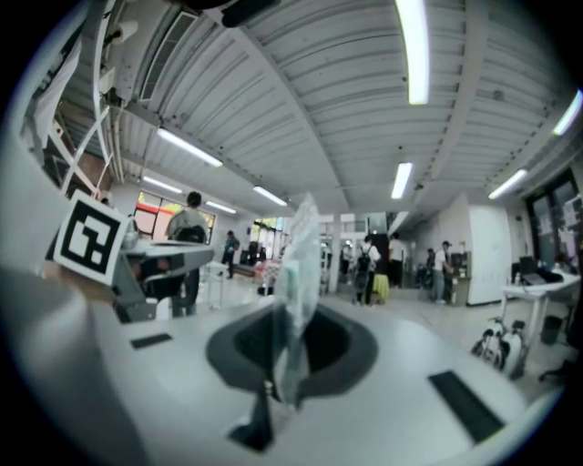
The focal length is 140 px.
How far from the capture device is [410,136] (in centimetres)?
146.7

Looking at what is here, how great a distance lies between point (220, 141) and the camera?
2.06m

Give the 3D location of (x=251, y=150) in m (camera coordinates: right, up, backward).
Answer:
(-0.831, 1.484, -2.319)

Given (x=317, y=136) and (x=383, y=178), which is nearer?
(x=317, y=136)

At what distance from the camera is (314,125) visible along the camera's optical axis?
1695 millimetres

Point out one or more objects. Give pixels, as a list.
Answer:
- clear plastic packet (298,255)

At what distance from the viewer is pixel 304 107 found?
1.42 metres

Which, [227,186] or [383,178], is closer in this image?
[383,178]

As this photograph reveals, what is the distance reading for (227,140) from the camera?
2.05 metres

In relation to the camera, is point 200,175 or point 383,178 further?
point 200,175

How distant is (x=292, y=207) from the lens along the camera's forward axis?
189.79 inches

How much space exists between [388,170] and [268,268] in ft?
11.49

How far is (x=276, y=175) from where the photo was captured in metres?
3.12

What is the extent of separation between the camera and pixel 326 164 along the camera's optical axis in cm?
225.2

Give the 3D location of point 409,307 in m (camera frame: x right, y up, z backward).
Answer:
(2.668, -1.847, -2.380)

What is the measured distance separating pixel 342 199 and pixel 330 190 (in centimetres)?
51.6

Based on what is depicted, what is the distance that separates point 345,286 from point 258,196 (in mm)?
4026

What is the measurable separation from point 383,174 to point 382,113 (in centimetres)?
149.7
